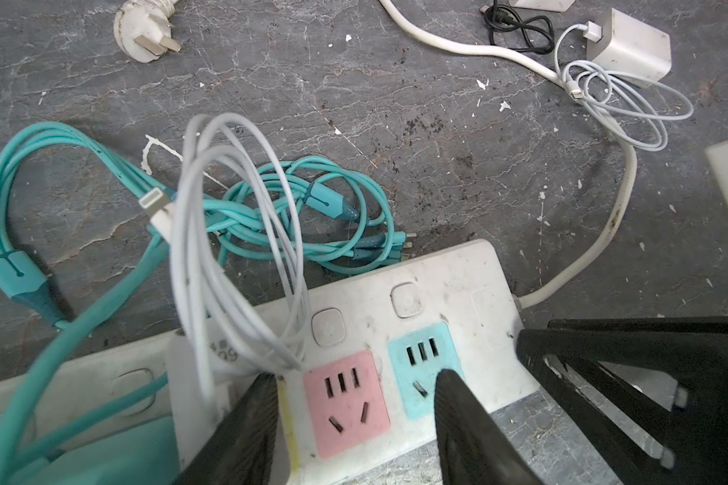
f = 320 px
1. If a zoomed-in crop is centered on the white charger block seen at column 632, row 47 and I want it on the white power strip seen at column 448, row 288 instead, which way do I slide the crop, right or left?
Left.
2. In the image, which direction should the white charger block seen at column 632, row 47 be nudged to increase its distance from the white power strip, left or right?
Right.
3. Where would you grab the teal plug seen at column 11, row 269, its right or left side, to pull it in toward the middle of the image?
Right.
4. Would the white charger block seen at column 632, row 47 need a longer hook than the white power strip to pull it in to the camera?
Yes.
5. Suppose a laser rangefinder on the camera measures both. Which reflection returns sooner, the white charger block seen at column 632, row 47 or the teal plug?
The teal plug.
